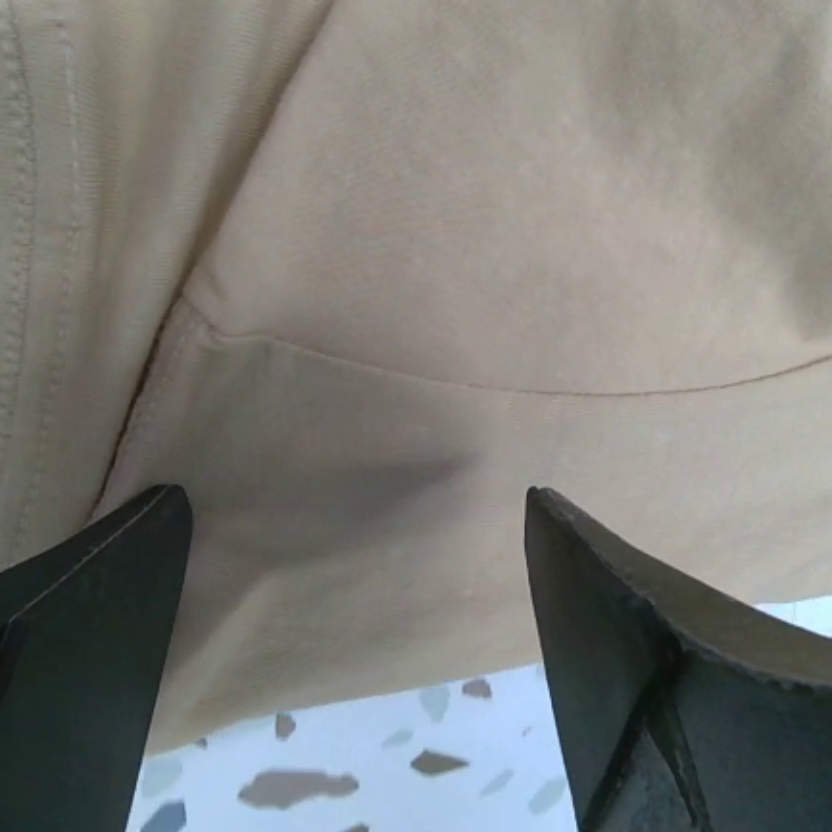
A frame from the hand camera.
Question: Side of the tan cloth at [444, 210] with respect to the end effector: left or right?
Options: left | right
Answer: right

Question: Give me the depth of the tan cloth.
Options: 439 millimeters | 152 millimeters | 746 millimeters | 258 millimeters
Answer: 152 millimeters

